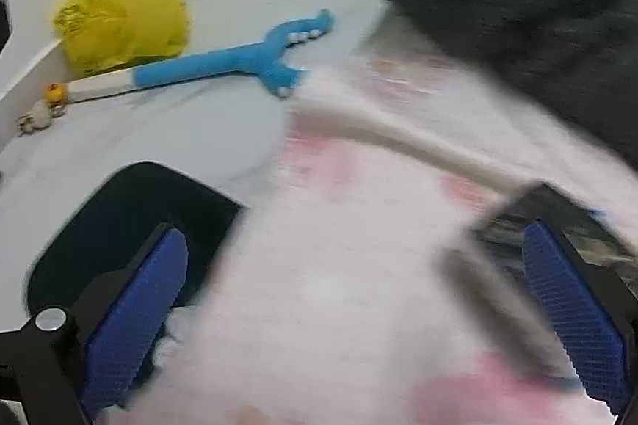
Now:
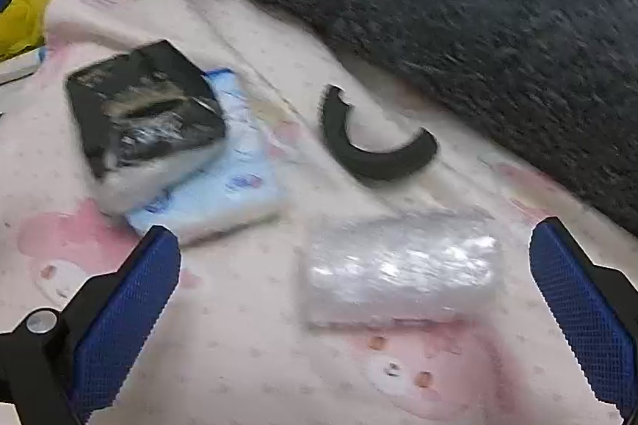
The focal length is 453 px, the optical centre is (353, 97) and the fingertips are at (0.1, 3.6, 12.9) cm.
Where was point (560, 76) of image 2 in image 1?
out of view
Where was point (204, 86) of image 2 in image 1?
[611, 239]
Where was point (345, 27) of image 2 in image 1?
out of view
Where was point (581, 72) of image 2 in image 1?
out of view
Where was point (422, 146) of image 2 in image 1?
out of view
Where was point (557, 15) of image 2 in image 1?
out of view
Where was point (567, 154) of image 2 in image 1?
out of view
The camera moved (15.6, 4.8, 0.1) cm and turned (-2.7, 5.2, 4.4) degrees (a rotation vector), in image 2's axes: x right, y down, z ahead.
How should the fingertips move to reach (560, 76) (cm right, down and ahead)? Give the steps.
Match in image 1: out of view, so can't triangulate
Depth: about 14.9 cm
Right of the camera: about 7.4 cm
Down from the camera: about -0.7 cm
From the fingertips = (right, down, depth) - fingertips = (7.4, -0.7, 14.9) - (0.1, 3.6, 12.9) = (7.3, -4.3, 2.0) cm
Between the fingers? no
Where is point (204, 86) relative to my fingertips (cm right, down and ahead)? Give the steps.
Match in image 1: (611, 239)
Lens distortion: too large to triangulate
Depth: about 16.6 cm
Right of the camera: about -5.7 cm
Down from the camera: about -0.4 cm
From the fingertips = (right, down, depth) - fingertips = (-5.7, -0.4, 16.6) - (0.1, 3.6, 12.9) = (-5.8, -4.0, 3.7) cm
Between the fingers? no
